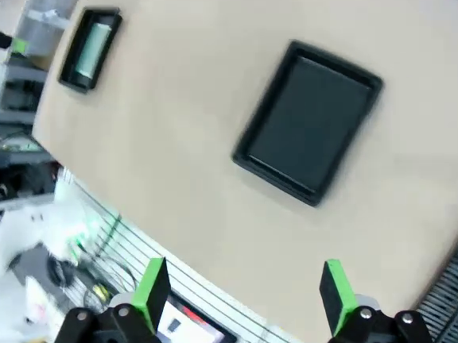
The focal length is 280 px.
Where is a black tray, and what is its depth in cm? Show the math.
Location: (319, 97)
Edges: (263, 98), (348, 143)
Size in the image = √((348 - 263)² + (143 - 98)²) = 96 px
True size ≈ 12.7 cm
Distance from the camera = focal length × true size / size in the image = 280 × 12.7 / 96 = 37.0 cm
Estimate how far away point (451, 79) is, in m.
0.294
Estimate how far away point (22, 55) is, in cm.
133.5
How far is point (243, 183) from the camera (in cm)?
42.1
